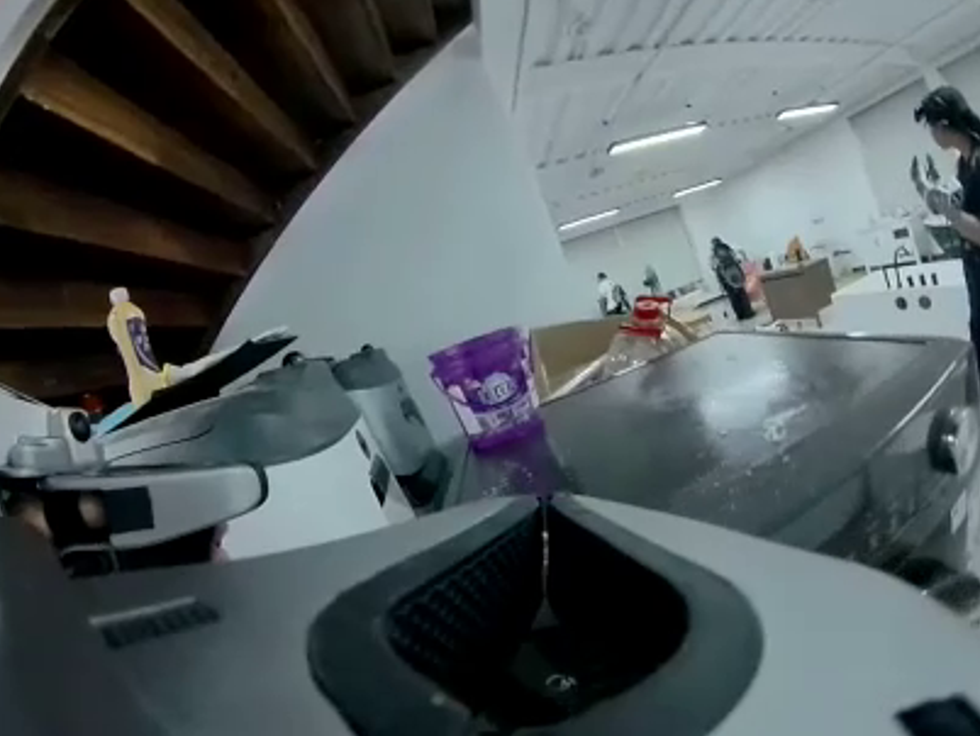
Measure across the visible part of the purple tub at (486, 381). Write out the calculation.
Real span ~ 13.5 cm
Edge pixels: (452, 403), (533, 376)
Span in pixels = sqrt((533 - 452)**2 + (403 - 376)**2) = 85 px
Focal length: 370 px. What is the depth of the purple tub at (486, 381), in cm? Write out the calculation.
Depth = focal length * real span / span in pixels = 370 * 13.5 / 85 = 58.8 cm
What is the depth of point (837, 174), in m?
3.865
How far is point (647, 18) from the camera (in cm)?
203.2
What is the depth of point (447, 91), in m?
1.579
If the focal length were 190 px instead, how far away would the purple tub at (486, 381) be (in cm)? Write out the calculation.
Depth = focal length * real span / span in pixels = 190 * 13.5 / 85 = 30.2 cm
